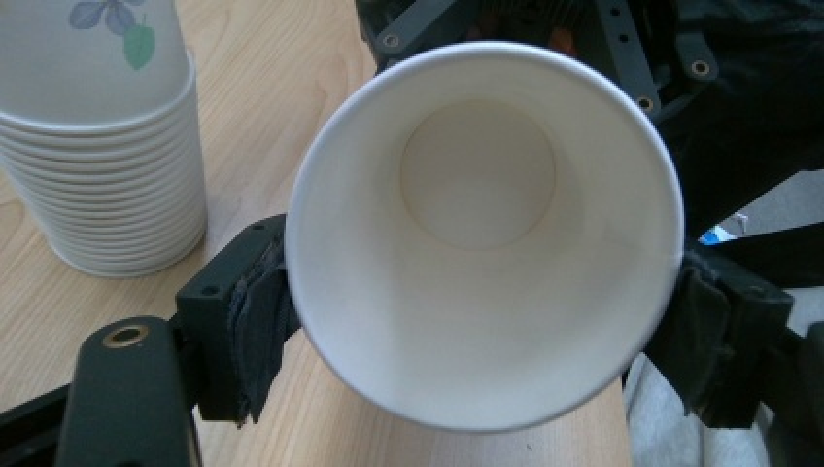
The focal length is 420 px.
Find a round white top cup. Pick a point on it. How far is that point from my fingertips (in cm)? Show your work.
Where the fingertips would meet: pixel (448, 261), depth ≈ 11.4 cm
Round white top cup: pixel (484, 220), depth ≈ 13.3 cm
Forward = object depth - fingertip depth = 13.3 - 11.4 = 1.9 cm
Right of the fingertips ≈ 1.3 cm
Down from the fingertips ≈ -1.2 cm
Distance = √(forward² + right² + down²) = √(1.9² + 1.3² + (-1.2)²) = 2.6 cm
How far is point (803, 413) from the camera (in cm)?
6.4
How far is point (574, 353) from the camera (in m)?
0.090
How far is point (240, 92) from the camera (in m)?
0.304
